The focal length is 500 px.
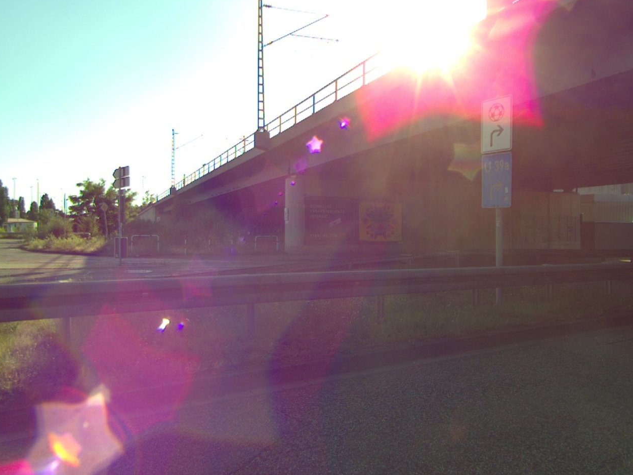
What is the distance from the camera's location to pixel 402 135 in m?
20.5

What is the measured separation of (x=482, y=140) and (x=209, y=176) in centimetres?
4381

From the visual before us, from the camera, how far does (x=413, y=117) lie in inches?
777

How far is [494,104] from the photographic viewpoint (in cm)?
901

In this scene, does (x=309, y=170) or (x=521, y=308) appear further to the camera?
(x=309, y=170)

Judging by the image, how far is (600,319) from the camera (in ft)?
27.5

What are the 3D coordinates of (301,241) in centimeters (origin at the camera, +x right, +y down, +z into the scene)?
(-97, 23, 3078)

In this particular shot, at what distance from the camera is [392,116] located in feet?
69.9

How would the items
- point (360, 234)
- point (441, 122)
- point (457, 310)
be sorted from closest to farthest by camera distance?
point (457, 310)
point (441, 122)
point (360, 234)

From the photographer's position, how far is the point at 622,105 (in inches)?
643

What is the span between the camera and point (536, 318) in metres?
7.70

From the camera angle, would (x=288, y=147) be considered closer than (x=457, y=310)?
No

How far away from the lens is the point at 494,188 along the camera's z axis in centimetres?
3971

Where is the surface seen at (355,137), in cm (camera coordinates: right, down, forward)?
(186, -459, 2418)

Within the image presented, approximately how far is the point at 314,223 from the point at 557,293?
73.2 feet

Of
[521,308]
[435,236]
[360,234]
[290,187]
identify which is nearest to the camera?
[521,308]

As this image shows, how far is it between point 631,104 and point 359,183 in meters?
18.1

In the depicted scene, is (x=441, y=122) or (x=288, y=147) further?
(x=288, y=147)

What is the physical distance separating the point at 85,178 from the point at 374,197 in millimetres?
35256

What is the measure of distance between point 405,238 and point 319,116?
14848mm

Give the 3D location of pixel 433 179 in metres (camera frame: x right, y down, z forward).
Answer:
(8.26, -3.99, 36.63)

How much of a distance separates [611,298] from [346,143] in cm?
1690

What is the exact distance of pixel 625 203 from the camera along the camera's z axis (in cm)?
4999
